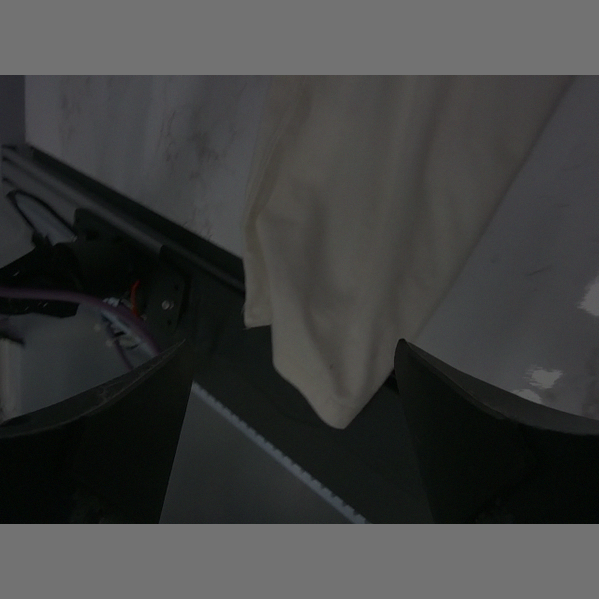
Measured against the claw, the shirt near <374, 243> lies right.
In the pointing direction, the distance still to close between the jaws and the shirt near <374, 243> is 11.1 cm.
